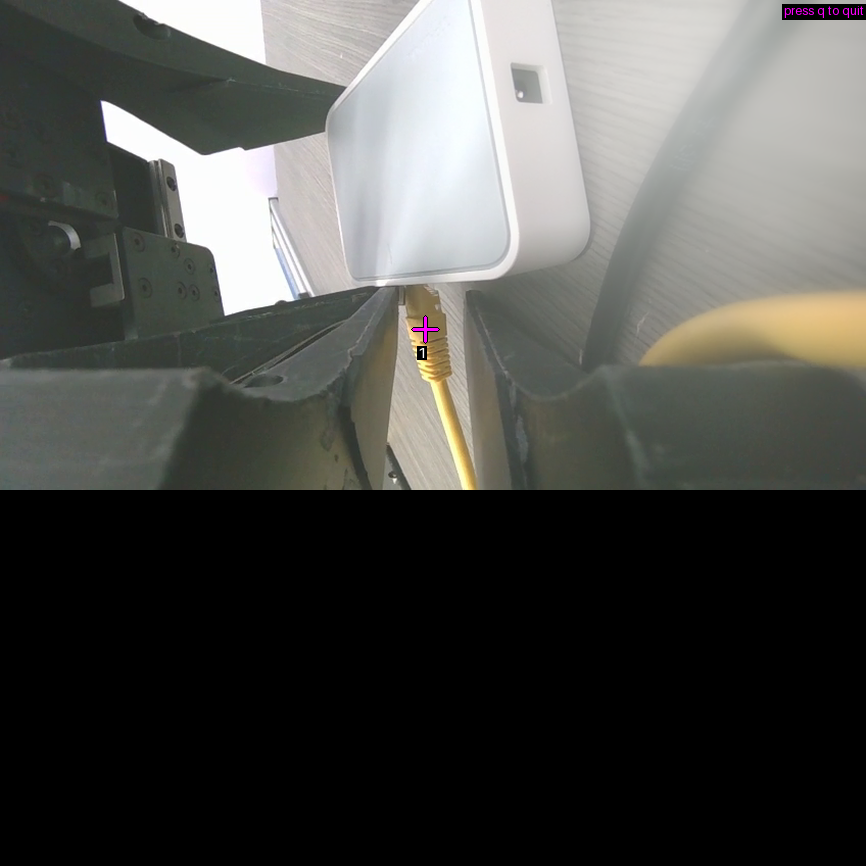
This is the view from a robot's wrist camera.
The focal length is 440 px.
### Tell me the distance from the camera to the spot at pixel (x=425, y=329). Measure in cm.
14.2 cm

